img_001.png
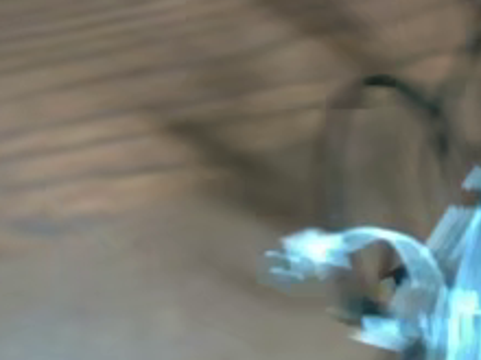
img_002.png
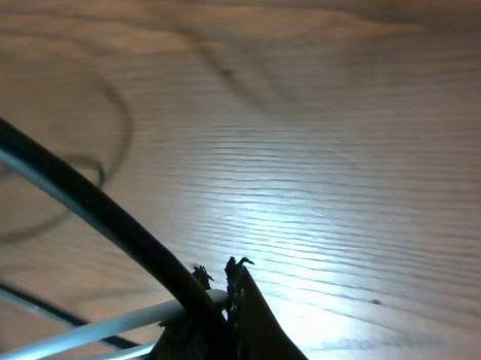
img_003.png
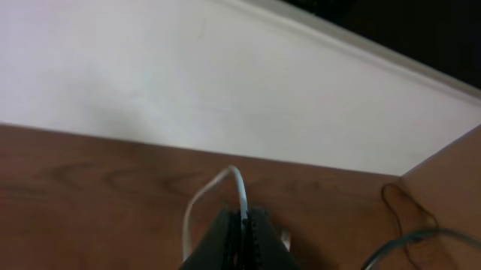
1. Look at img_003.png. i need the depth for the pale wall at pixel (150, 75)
438 mm
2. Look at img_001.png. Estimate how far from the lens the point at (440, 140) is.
410 mm
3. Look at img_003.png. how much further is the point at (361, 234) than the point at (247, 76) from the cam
190 mm
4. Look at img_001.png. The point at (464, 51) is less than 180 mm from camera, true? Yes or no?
No
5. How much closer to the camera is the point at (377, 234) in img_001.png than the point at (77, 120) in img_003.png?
97 mm
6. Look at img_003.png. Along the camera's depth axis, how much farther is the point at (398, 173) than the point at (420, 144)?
136 mm
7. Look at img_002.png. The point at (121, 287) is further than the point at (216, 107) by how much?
67 mm
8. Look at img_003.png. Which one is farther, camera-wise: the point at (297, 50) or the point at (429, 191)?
The point at (429, 191)
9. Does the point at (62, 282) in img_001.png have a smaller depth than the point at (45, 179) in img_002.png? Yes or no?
No
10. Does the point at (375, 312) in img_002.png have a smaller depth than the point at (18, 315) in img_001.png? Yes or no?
Yes
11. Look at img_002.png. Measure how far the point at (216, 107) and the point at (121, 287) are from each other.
175 mm
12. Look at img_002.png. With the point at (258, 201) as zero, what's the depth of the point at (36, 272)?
81 mm
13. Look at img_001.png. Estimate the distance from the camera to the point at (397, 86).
404 mm
